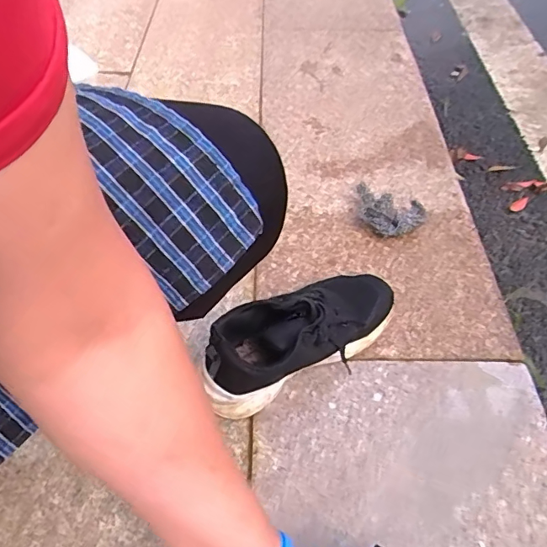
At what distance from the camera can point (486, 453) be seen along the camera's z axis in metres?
0.48

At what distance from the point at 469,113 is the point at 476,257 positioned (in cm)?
45.7

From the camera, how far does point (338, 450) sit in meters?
0.48

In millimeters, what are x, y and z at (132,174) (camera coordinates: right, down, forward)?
(-76, -54, 260)

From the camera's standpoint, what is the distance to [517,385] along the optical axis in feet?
1.74

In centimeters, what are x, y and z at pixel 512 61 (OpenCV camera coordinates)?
(52.7, -46.8, 106.1)

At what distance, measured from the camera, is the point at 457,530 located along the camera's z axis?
0.44 m

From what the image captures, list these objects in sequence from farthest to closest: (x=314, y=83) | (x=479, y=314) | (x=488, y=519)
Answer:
(x=314, y=83), (x=479, y=314), (x=488, y=519)

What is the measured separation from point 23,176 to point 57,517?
0.39m

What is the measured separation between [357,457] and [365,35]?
0.90 meters

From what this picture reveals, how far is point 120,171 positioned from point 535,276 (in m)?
0.65

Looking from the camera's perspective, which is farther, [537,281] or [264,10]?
[264,10]

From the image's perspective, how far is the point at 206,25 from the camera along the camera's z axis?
1.10 metres

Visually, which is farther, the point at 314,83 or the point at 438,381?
the point at 314,83

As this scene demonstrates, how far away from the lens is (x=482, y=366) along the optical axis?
54.6 centimetres

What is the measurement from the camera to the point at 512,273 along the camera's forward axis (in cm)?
71.5

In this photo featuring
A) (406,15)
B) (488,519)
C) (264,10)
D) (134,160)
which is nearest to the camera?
(134,160)

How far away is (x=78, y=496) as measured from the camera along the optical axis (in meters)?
0.45

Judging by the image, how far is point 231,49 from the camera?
3.316ft

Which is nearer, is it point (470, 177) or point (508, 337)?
point (508, 337)

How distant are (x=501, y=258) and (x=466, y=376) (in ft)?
0.90

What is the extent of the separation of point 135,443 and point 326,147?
0.65 metres

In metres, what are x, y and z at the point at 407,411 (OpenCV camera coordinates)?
(0.143, 0.147, 0.513)
